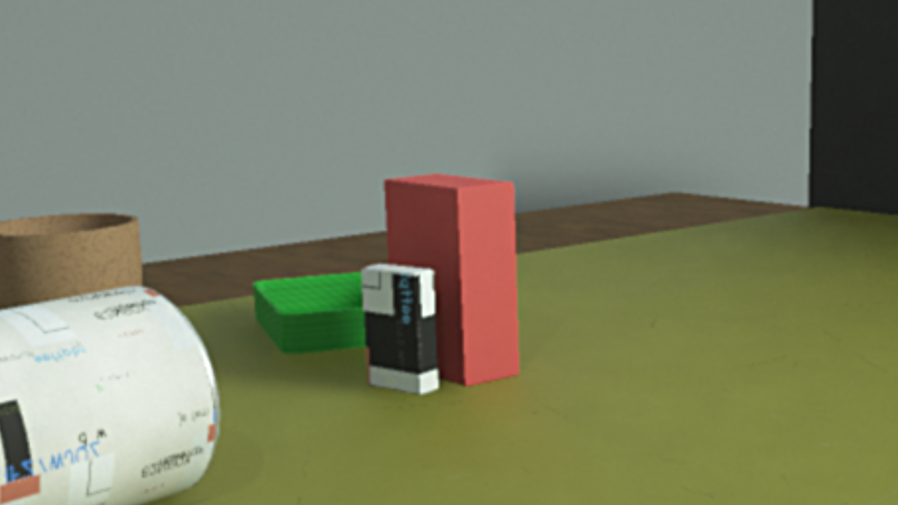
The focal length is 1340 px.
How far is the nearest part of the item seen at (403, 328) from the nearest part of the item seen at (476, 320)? 0.011 m
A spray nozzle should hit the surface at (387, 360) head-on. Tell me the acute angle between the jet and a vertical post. 90°
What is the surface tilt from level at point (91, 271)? 88°
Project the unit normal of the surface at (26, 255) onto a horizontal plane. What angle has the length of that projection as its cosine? 1°
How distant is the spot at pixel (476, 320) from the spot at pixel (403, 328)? 0.034 m
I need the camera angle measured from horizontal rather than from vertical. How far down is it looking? 9°
